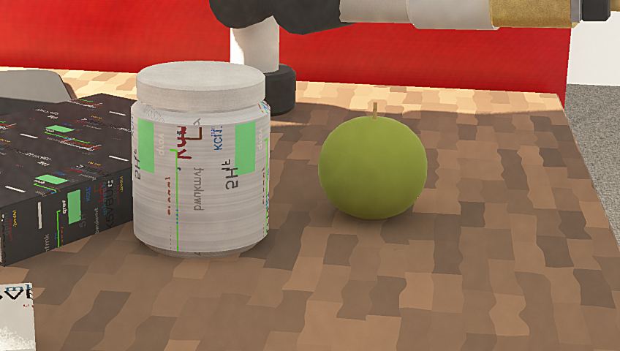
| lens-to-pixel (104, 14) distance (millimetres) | 1121 |
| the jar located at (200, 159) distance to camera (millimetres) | 614 |
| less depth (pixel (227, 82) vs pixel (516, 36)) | pixel (227, 82) |
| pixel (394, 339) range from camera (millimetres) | 543 |
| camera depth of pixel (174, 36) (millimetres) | 1120 |
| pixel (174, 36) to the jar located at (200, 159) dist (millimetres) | 526 |
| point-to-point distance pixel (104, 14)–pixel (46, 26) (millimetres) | 61 |
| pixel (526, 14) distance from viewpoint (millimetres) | 739 |
